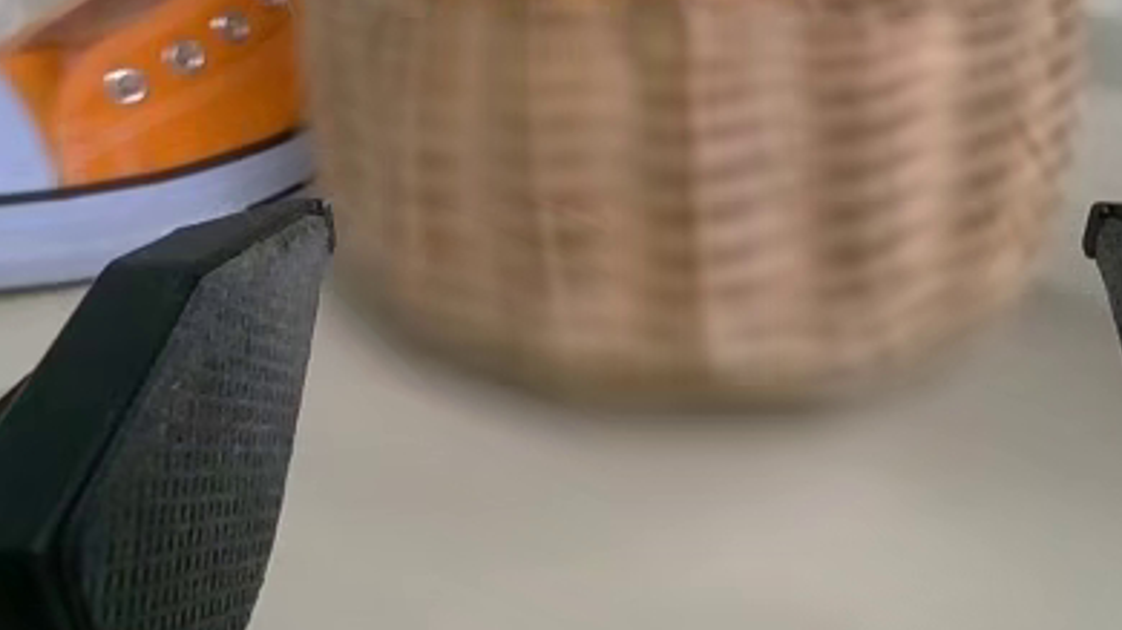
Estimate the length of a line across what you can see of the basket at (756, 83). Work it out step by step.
Physical span ≈ 16.1 cm
Opposite edges: (312, 83), (1080, 83)
Span in pixels = 1080 - 312 = 768 px
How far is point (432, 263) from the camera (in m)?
0.233
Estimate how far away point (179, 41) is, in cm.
32.0
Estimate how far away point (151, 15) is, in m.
0.325
